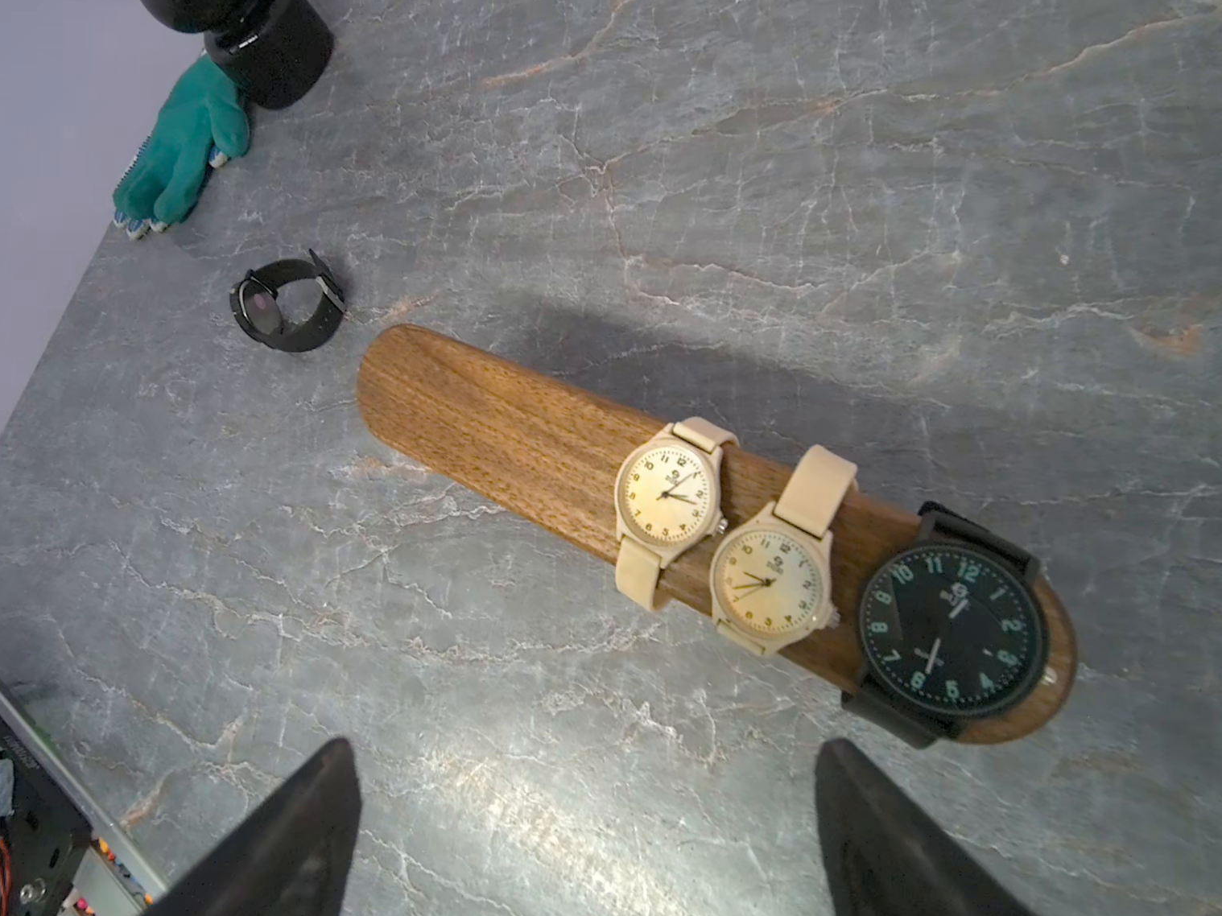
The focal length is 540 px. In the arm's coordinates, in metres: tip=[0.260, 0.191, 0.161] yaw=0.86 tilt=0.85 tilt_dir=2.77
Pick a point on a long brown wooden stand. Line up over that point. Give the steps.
Long brown wooden stand: pixel (516, 434)
Spot straight below the gripper: (710, 710)
Offset right in the picture ≈ -0.050 m
Offset up in the picture ≈ 0.090 m
Picture right, in the arm's axes = (cos(yaw), sin(yaw)) = (cos(0.86), sin(0.86)) = (0.652, 0.758)
Picture up, in the arm's axes = (-sin(yaw), cos(yaw)) = (-0.758, 0.652)
Move = offset right * picture right + offset up * picture up = -0.050 * (0.652, 0.758) + 0.090 * (-0.758, 0.652) = (-0.101, 0.021) m
Goal = tip + move = (0.260, 0.191) + (-0.101, 0.021) = (0.159, 0.212) m
Distance to move = sqrt((-0.101)^2 + 0.021^2) = 0.103 m
Already lined up (within 0.02 m)? 0.103 >= 0.02, so no
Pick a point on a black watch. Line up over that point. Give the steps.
Black watch: pixel (951, 618)
Spot straight below the gripper: (710, 710)
Offset right in the picture ≈ 0.072 m
Offset up in the picture ≈ 0.028 m
Picture right, in the arm's axes = (cos(yaw), sin(yaw)) = (cos(0.86), sin(0.86)) = (0.652, 0.758)
Picture up, in the arm's axes = (-sin(yaw), cos(yaw)) = (-0.758, 0.652)
Move = offset right * picture right + offset up * picture up = 0.072 * (0.652, 0.758) + 0.028 * (-0.758, 0.652) = (0.026, 0.073) m
Goal = tip + move = (0.260, 0.191) + (0.026, 0.073) = (0.286, 0.264) m
Distance to move = sqrt(0.026^2 + 0.073^2) = 0.077 m
Already lined up (within 0.02 m)? 0.077 >= 0.02, so no
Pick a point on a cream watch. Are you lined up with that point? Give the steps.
Cream watch: pixel (768, 578)
Spot straight below the gripper: (710, 710)
Offset right in the picture ≈ 0.031 m
Offset up in the picture ≈ 0.039 m
Picture right, in the arm's axes = (cos(yaw), sin(yaw)) = (cos(0.86), sin(0.86)) = (0.652, 0.758)
Picture up, in the arm's axes = (-sin(yaw), cos(yaw)) = (-0.758, 0.652)
Move = offset right * picture right + offset up * picture up = 0.031 * (0.652, 0.758) + 0.039 * (-0.758, 0.652) = (-0.009, 0.049) m
Goal = tip + move = (0.260, 0.191) + (-0.009, 0.049) = (0.251, 0.240) m
Distance to move = sqrt((-0.009)^2 + 0.049^2) = 0.050 m
Lined up (within 0.02 m)? 0.050 >= 0.02, so no
